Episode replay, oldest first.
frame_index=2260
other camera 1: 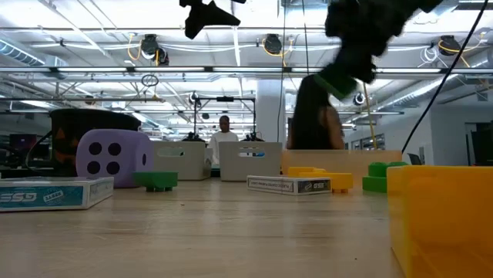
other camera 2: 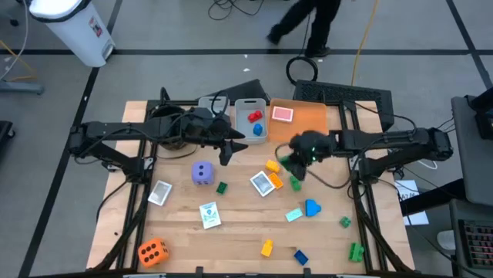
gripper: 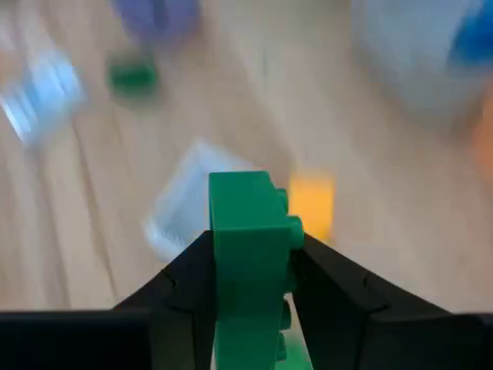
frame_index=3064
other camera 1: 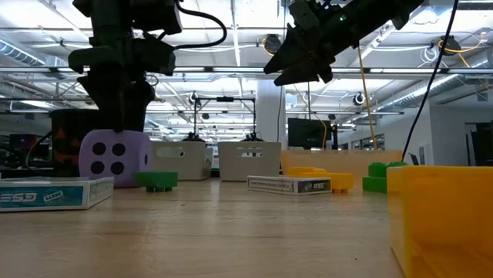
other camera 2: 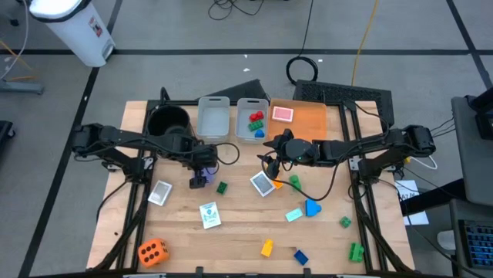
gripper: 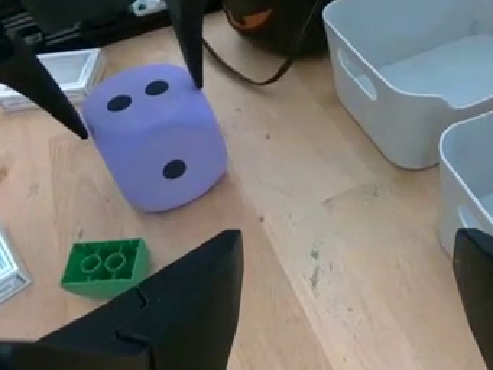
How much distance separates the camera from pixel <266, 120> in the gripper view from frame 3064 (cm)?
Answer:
41.1
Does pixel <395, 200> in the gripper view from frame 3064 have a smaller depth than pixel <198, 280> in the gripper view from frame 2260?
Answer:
no
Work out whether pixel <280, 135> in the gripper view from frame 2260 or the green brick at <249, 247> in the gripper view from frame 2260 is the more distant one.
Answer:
pixel <280, 135> in the gripper view from frame 2260
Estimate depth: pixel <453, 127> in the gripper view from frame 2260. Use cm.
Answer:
26.9
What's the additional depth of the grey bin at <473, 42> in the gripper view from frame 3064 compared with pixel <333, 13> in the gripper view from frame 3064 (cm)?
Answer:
5.9
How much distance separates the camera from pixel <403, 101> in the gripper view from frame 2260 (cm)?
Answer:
27.3
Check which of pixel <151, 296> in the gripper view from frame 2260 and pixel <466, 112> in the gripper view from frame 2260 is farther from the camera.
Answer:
pixel <466, 112> in the gripper view from frame 2260
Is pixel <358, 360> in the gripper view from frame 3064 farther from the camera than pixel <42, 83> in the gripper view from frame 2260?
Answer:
no
